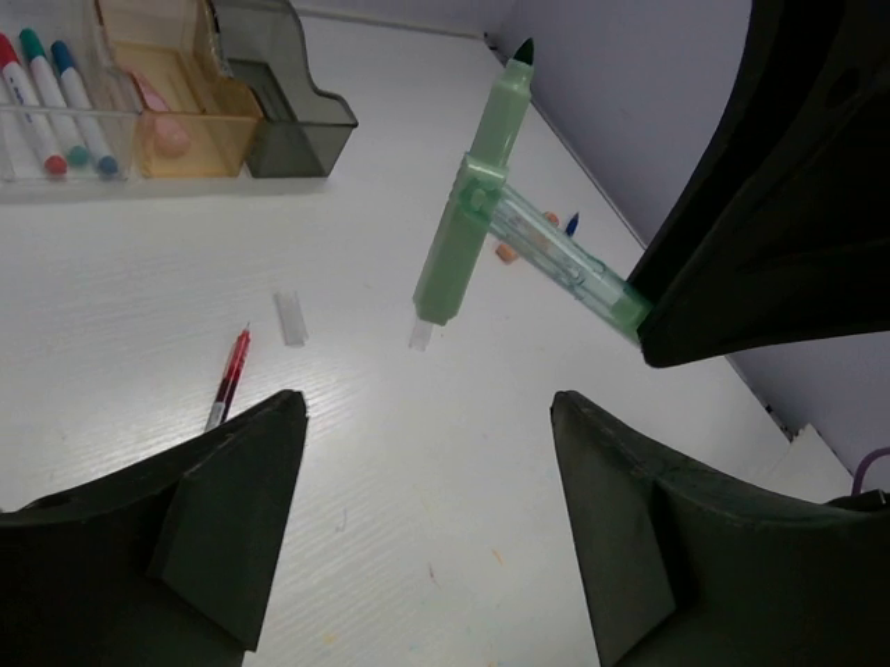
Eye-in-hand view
Q1. The red pen: how far in front of the fingers, along the direction the hand points? Tell me briefly.
A1. That'd be 3.7 in.

Q2. The red pen sideways from the fingers: how far? Tell me briefly.
A2. It's 5.2 in left.

